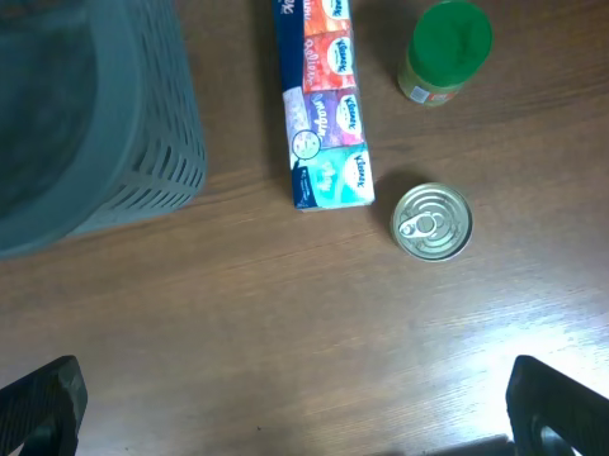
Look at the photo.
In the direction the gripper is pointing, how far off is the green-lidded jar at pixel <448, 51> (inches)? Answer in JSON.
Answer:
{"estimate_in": 12.1}
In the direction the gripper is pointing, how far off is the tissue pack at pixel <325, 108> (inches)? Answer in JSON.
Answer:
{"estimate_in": 12.5}
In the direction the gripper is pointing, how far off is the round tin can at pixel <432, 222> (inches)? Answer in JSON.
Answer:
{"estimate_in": 11.5}
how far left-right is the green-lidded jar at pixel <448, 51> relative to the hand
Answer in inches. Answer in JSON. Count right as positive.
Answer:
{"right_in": 4.9}
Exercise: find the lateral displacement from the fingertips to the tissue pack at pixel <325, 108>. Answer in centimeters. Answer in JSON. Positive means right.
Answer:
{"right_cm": 2.3}
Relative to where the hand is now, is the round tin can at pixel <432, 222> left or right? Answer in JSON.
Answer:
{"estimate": "right"}
